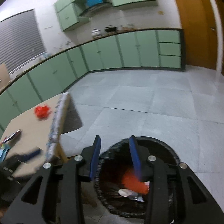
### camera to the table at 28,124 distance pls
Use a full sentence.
Seen from the camera, the table at 28,124 lies at a depth of 37.2 cm.

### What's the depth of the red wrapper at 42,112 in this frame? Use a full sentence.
The depth of the red wrapper at 42,112 is 35.5 cm.

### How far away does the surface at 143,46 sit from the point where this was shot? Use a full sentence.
The surface at 143,46 is at a depth of 148.7 cm.

